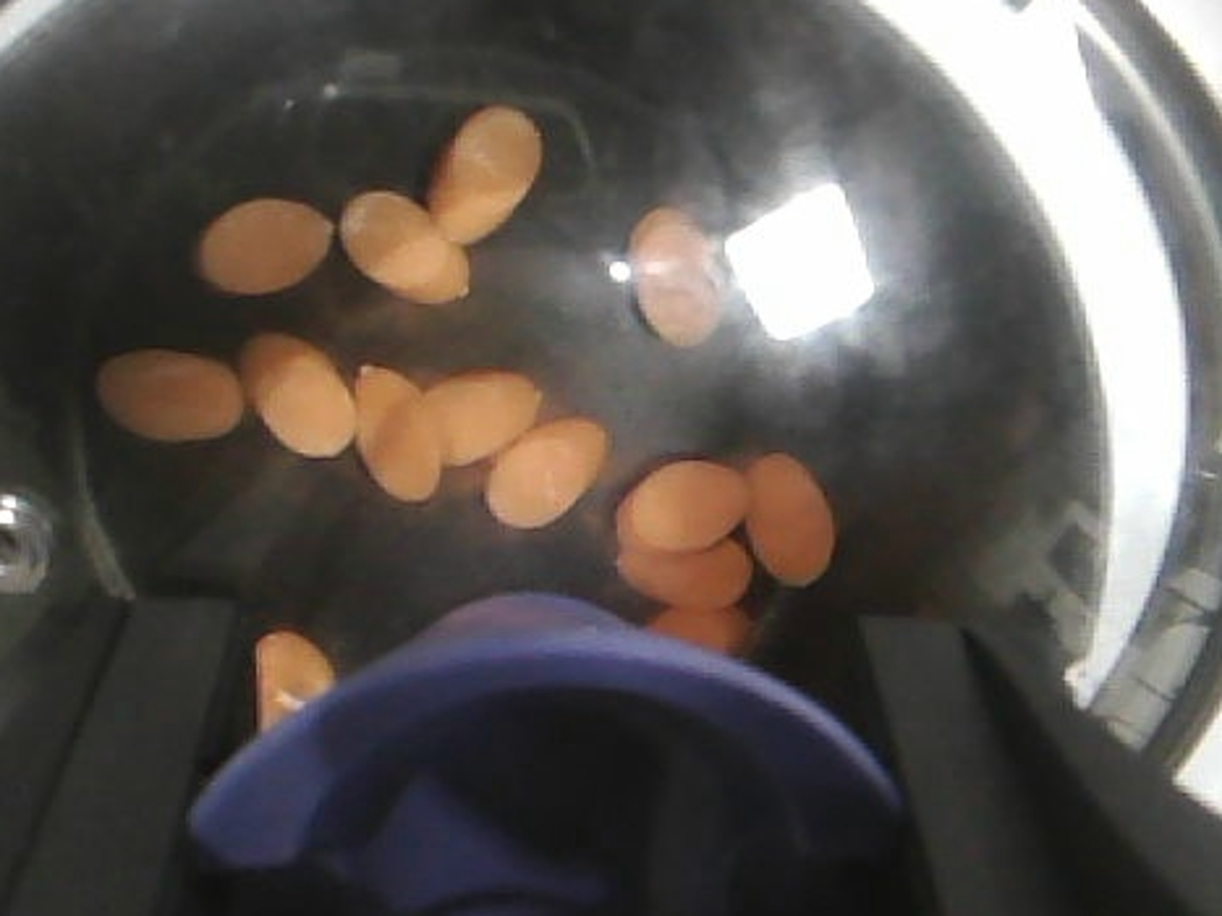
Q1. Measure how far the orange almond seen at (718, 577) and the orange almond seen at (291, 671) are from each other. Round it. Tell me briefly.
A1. It comes to 3 inches.

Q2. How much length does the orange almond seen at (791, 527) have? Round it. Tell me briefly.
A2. around 1 inch

